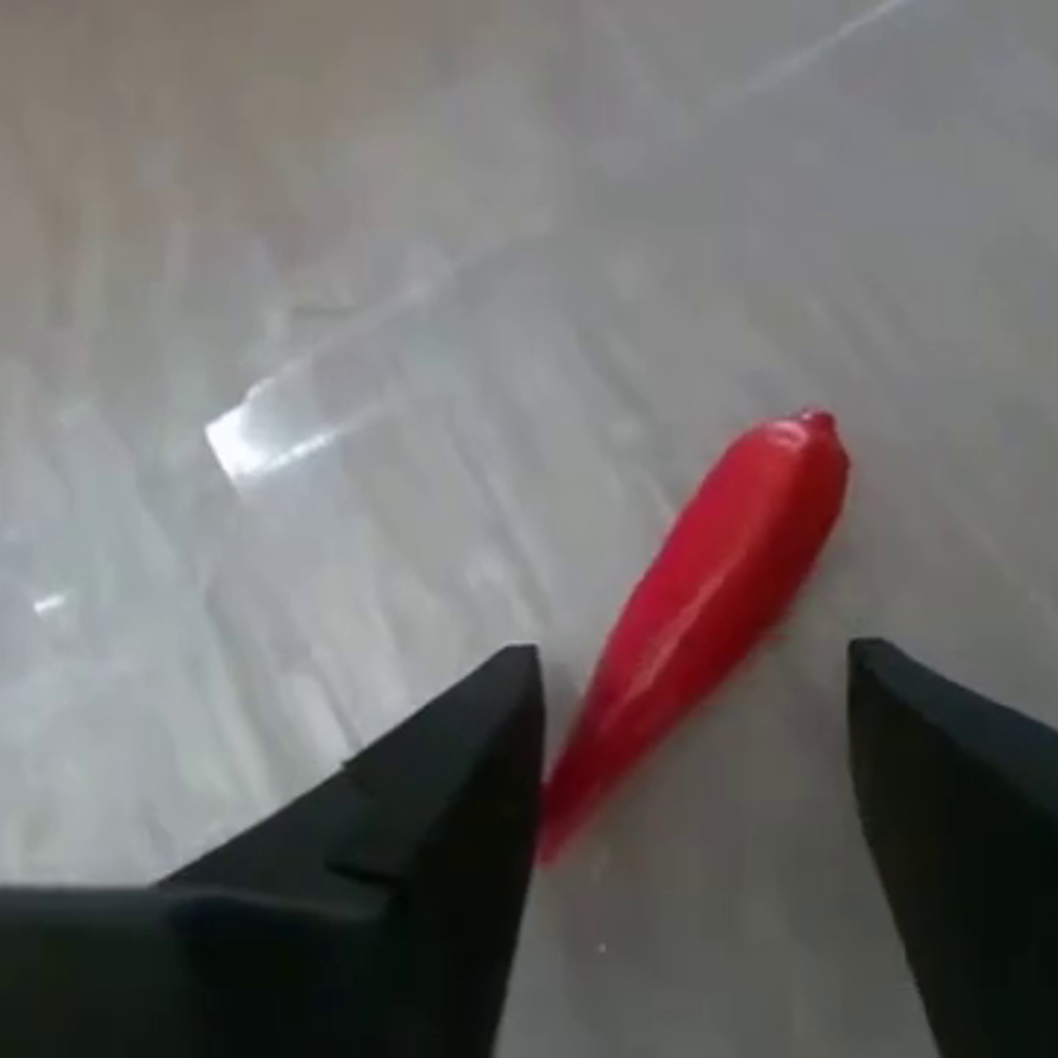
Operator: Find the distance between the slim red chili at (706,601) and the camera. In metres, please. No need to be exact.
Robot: 0.09
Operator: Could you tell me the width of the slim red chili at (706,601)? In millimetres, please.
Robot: 13
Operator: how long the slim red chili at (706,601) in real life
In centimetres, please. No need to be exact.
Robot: 5
